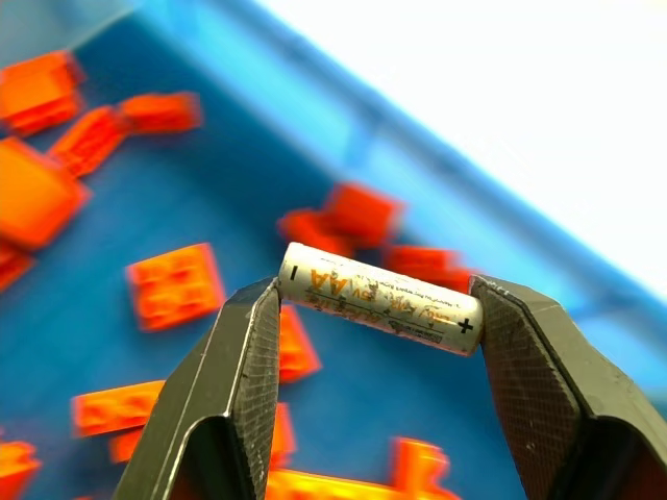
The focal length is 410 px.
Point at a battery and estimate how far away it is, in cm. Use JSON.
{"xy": [365, 294], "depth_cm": 9.5}
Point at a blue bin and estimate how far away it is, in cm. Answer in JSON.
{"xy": [177, 188], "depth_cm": 19.4}
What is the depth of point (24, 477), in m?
0.15
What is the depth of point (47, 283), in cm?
17.7
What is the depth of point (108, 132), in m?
0.20
